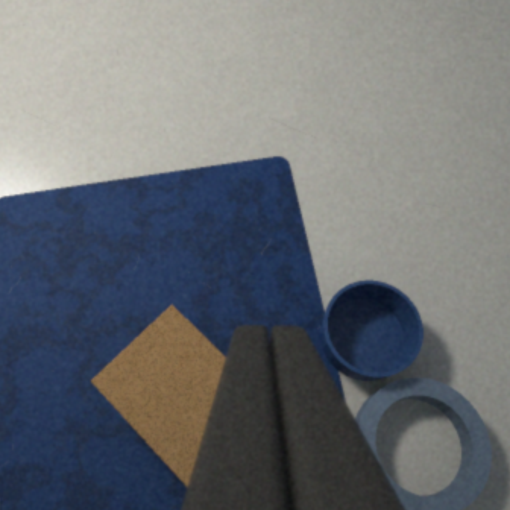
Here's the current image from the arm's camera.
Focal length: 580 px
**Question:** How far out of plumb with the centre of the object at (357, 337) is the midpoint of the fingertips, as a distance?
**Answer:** ~14.6 centimetres.

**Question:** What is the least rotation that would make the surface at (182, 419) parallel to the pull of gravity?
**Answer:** ~90 degrees.

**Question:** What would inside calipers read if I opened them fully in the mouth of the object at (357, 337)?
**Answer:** ~7.5 centimetres.

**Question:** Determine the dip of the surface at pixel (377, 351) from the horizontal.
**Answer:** ~0 degrees.

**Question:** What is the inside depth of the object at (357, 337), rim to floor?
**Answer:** ~3.4 centimetres.

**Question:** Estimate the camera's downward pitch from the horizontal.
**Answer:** ~68 degrees.

